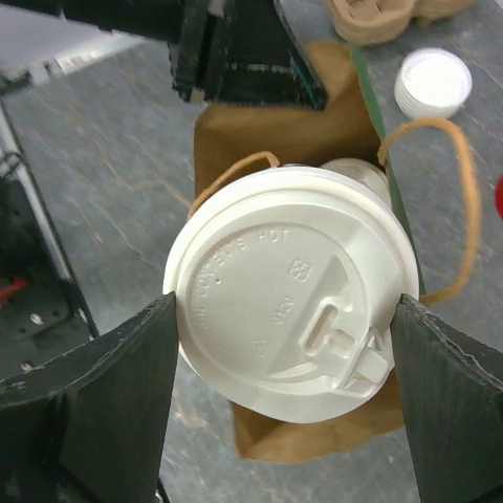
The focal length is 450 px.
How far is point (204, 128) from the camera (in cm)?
28.8
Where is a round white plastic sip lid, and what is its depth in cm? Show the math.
Location: (291, 272)
Edge pixels: (248, 407), (328, 170)
Size in pixels = sqrt((328 - 248)^2 + (407 - 170)^2) = 250 px
True size: about 8.5 cm
Depth = focal length * true size / size in pixels = 450 * 8.5 / 250 = 15.3 cm
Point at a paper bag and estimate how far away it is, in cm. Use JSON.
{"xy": [310, 136], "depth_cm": 32.3}
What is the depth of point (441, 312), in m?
0.53
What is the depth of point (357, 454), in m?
0.49
